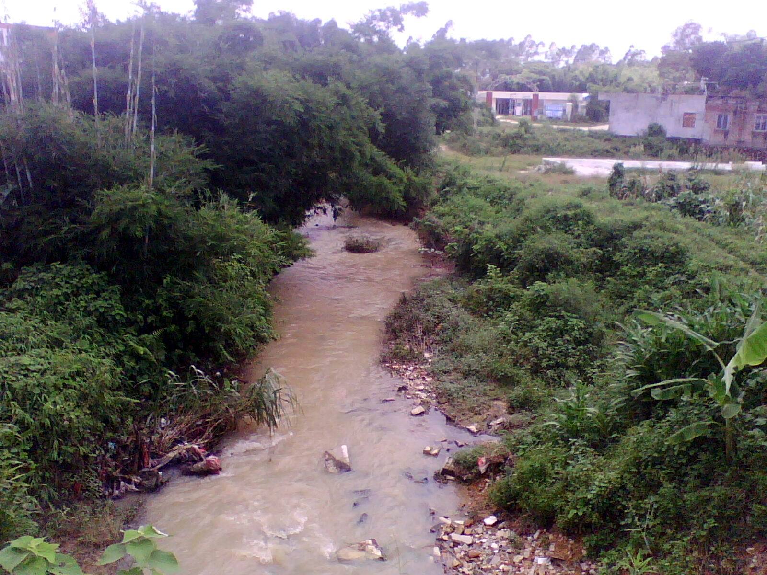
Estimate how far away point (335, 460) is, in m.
6.383
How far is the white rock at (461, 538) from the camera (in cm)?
513.3
